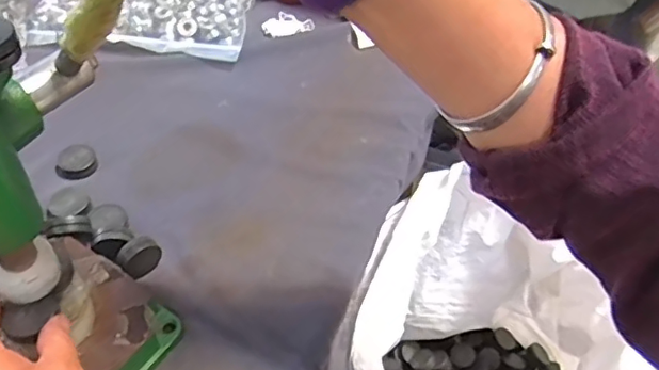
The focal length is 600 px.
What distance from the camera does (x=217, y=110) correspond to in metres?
0.601

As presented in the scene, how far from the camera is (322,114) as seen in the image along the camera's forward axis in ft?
1.970

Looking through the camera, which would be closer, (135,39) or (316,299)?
(316,299)

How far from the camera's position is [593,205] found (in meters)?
0.275

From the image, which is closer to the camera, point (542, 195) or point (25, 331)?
point (542, 195)

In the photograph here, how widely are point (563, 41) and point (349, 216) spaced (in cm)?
29.1

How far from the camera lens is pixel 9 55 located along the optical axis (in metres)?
0.274

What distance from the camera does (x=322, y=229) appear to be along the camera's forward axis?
50.5 centimetres

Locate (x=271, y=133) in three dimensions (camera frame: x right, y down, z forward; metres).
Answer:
(-0.057, -0.050, 0.582)

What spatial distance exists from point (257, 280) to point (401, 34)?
26.9cm

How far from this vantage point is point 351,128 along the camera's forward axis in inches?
23.07

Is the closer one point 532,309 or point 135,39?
point 135,39

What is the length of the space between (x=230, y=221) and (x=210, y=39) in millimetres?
250

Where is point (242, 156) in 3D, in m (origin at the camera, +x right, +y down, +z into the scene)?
(-0.082, -0.027, 0.561)

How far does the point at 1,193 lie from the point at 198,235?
0.200 meters

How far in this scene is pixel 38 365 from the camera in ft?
1.026

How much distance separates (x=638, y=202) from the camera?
0.265 metres

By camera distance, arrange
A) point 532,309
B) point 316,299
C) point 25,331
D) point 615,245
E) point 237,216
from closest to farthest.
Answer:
point 615,245 < point 25,331 < point 316,299 < point 237,216 < point 532,309

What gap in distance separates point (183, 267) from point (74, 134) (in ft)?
0.604

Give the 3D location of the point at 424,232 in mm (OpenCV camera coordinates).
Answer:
(105, 53, 670)

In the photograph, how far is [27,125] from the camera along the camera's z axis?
12.48 inches

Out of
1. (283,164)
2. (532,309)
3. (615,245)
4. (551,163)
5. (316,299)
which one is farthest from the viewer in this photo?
(532,309)

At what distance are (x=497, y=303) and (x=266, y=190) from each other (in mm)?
406
